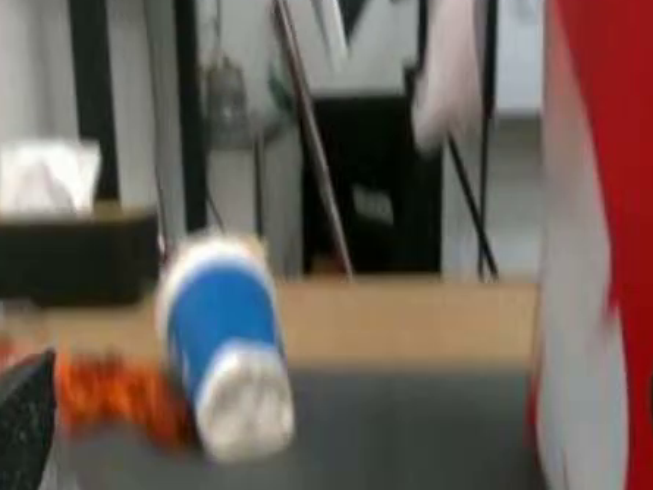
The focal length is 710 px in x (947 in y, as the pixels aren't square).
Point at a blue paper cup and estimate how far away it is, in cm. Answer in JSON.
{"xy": [216, 307], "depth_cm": 48.0}
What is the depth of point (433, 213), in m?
2.347
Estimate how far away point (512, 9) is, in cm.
235.5
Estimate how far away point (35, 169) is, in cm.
77.7
